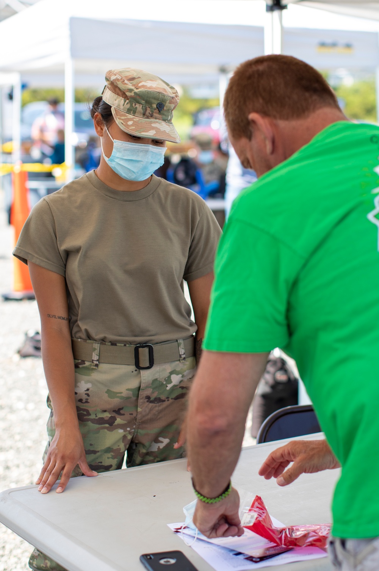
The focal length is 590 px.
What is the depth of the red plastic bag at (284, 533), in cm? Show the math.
Edges: (244, 512), (327, 544)
True size ≈ 19.0 cm
Size in pixels = √((327 - 244)² + (544 - 512)²) = 89 px
Distance = focal length · true size / size in pixels = 590 · 19.0 / 89 = 126.0 cm
